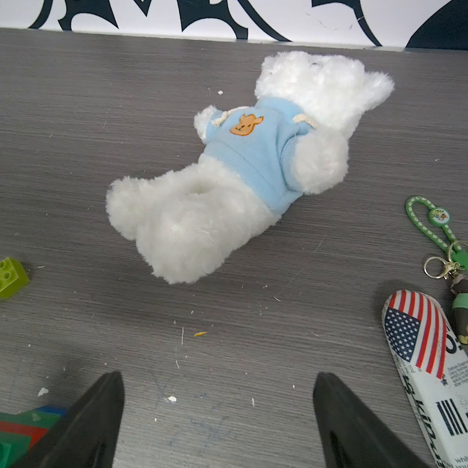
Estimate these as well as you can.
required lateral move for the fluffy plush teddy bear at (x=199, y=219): left
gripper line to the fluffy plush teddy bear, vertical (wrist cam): 1.5 centimeters up
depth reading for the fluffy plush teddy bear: 18.4 centimeters
